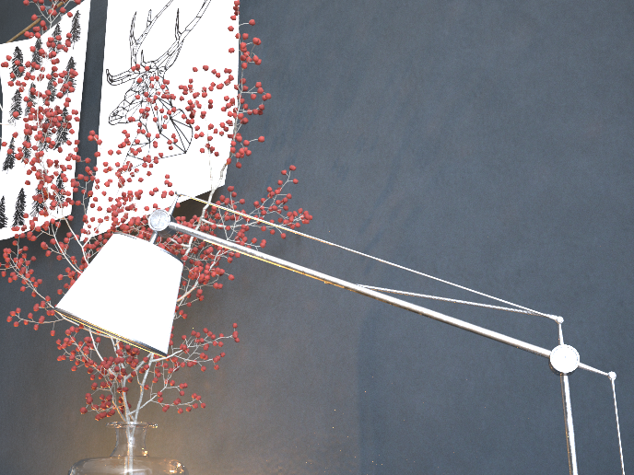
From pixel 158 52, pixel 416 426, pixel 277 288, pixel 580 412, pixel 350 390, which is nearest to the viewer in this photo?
pixel 580 412

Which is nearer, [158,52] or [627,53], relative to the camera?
[627,53]

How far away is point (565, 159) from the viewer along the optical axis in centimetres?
110

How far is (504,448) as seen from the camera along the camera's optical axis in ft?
3.47

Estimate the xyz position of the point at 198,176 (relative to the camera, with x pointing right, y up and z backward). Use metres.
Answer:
(-0.21, 0.11, -1.46)

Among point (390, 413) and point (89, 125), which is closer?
point (390, 413)

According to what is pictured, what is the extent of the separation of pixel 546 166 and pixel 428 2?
1.24 feet

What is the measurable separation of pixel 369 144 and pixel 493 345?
41 cm

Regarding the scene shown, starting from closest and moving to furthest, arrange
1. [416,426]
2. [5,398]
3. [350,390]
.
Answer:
[416,426] → [350,390] → [5,398]

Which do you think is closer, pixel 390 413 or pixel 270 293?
pixel 390 413

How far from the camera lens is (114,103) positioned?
5.78ft

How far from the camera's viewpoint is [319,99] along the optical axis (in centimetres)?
145

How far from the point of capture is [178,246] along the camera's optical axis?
1.17 meters

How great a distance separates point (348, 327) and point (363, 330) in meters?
0.03

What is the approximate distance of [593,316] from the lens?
3.35 feet

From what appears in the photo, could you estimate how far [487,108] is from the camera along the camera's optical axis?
1202 millimetres

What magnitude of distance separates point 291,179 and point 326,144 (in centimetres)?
9

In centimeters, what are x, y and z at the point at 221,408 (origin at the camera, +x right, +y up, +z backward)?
(-17, -31, -145)

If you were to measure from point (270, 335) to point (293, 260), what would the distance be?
0.13 metres

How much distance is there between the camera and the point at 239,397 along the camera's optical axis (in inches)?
55.9

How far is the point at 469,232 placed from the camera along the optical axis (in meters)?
1.17

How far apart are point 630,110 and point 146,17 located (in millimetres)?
1074

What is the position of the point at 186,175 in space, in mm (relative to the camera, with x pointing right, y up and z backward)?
(-238, 113, -1485)
